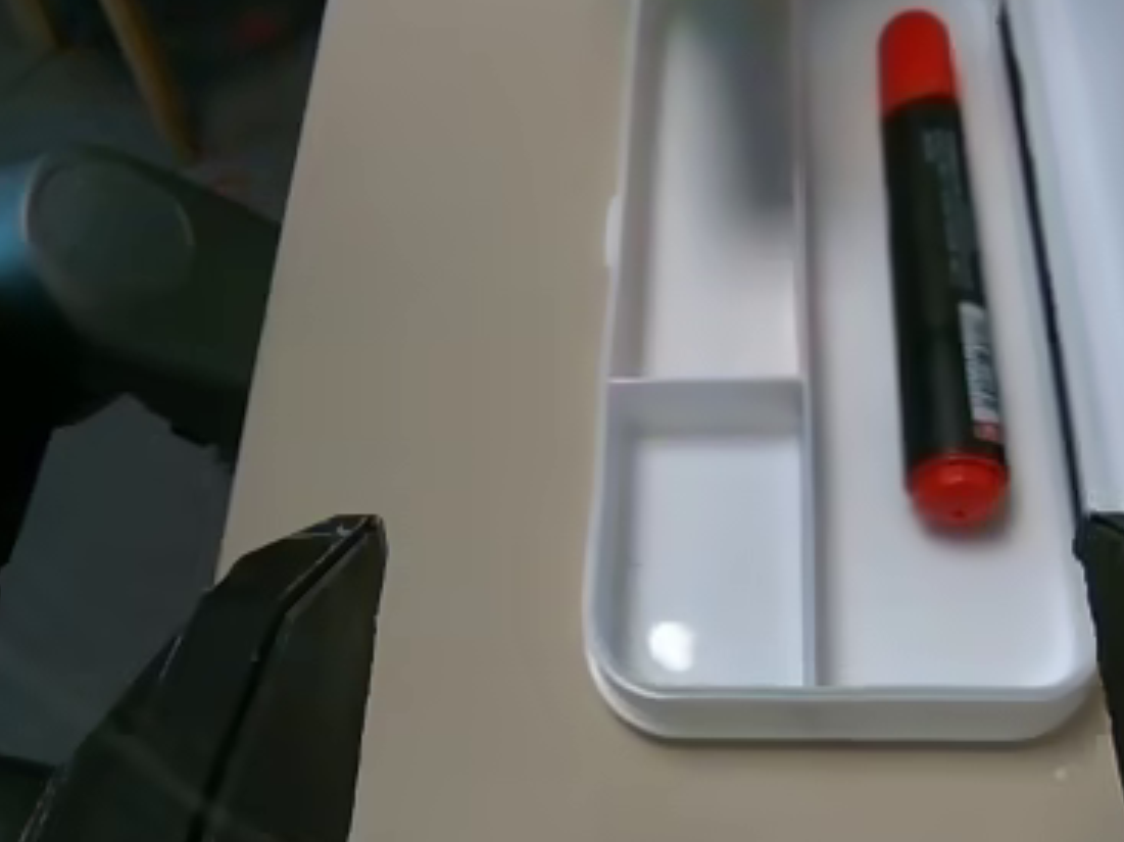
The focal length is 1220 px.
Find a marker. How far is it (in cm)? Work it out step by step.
Position in the image: (950, 396)
Edge pixels: (891, 276), (979, 266)
Size in the image = sqrt((979 - 891)^2 + (276 - 266)^2) = 89 px
Physical size ≈ 1.6 cm
Depth = focal length * physical size / size in the image = 1220 * 1.6 / 89 = 21.9 cm
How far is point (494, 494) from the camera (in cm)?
22.9
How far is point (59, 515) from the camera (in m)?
0.97
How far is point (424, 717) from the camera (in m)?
0.21
